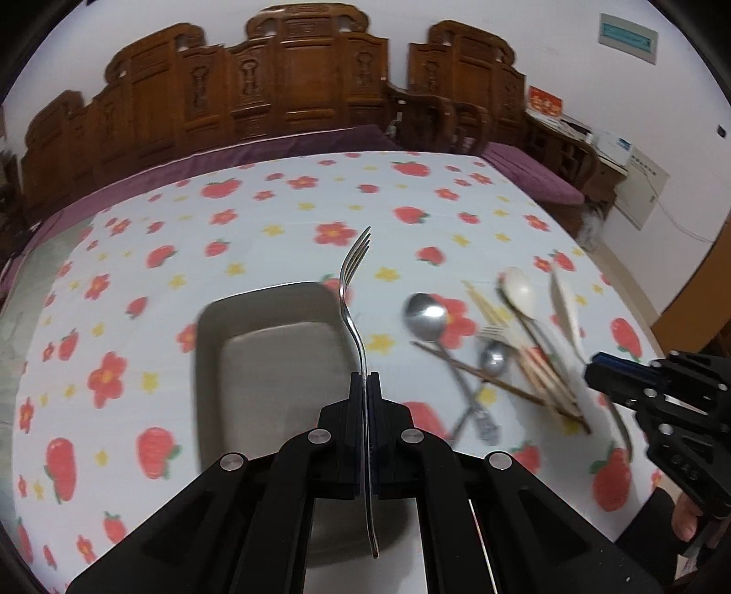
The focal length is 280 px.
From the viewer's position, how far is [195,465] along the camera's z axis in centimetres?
17.5

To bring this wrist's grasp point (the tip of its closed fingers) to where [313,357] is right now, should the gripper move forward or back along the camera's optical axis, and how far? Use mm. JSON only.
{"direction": "forward", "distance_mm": 115}

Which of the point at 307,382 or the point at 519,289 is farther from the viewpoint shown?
the point at 519,289

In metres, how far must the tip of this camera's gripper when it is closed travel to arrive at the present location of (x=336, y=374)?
0.112

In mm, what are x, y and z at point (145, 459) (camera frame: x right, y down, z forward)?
(-195, 133, 166)

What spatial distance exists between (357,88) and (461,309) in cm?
114.3

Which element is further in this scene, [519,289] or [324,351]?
[519,289]

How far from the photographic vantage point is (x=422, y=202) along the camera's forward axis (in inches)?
17.17

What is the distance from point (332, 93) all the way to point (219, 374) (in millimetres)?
1190

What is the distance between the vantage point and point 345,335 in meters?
0.263

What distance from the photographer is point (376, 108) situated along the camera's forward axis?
0.992 m

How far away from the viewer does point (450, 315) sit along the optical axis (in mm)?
290

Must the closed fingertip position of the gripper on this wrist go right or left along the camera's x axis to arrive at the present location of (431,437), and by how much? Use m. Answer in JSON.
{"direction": "right", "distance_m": 0.021}

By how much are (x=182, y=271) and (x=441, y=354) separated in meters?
0.327

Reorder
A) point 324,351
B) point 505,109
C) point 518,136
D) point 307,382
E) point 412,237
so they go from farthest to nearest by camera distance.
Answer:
point 518,136 → point 505,109 → point 412,237 → point 324,351 → point 307,382

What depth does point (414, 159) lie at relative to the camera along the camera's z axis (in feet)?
1.846

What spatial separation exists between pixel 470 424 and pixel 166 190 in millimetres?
675

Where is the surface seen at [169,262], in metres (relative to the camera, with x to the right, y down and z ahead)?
(-0.271, -0.066, 0.316)

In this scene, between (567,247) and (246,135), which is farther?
(246,135)

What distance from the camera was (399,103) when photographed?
2.784 feet

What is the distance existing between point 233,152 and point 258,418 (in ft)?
3.306

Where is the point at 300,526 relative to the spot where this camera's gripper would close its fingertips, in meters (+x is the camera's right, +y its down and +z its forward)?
(-0.014, 0.014, -0.082)

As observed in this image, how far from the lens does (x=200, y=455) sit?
13.9 cm

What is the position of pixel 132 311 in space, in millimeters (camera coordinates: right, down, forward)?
(-290, 1, 261)

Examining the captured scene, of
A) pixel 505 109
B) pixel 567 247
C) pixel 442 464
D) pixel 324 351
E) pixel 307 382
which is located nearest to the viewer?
pixel 442 464

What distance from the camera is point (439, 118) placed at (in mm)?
636

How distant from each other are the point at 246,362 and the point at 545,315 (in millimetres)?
344
